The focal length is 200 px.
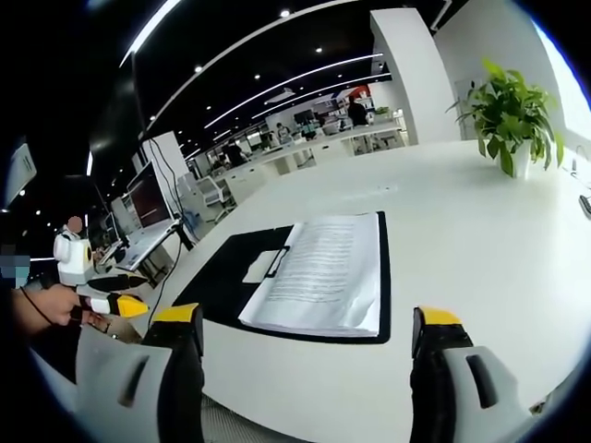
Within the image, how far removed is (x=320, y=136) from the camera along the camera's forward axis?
3.232 m

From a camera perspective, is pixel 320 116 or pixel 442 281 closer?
pixel 442 281

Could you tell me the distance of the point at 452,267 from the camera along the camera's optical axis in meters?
0.230

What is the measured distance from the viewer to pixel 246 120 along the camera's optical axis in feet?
17.122

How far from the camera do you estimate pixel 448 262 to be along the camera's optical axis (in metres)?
0.242

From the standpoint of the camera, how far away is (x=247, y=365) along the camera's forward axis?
0.699 feet

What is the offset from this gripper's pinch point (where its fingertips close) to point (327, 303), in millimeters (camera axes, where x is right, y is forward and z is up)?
(30, 133, -47)

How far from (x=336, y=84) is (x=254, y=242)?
21.642ft

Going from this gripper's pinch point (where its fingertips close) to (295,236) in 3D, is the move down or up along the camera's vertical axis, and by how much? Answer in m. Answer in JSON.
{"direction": "up", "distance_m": 0.036}

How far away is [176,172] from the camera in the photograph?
374.9 centimetres

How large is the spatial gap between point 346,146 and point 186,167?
3809 mm

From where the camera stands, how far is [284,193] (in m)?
0.859

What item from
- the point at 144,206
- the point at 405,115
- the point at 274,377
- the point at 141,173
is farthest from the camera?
the point at 405,115

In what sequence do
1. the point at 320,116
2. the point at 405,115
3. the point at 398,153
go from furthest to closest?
1. the point at 320,116
2. the point at 405,115
3. the point at 398,153

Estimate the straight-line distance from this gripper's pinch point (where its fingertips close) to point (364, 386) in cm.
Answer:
12.8

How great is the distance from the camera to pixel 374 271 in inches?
10.90

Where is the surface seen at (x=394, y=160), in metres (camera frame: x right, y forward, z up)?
(0.411, 0.776, 0.295)

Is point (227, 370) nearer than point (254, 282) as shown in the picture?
Yes

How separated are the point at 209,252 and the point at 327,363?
0.533m

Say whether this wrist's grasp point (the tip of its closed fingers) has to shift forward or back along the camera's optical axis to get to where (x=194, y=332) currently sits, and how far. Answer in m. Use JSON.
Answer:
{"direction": "back", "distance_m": 0.056}

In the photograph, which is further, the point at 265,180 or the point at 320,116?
the point at 320,116

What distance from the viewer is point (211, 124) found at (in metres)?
4.722

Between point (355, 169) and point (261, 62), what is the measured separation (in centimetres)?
398.0

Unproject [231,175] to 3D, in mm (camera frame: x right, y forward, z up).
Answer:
(-1155, 2905, 800)

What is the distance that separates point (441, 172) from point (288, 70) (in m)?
4.990

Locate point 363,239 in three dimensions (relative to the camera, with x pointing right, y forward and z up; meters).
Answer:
(0.116, 0.365, -0.027)

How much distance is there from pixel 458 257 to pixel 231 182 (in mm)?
3074
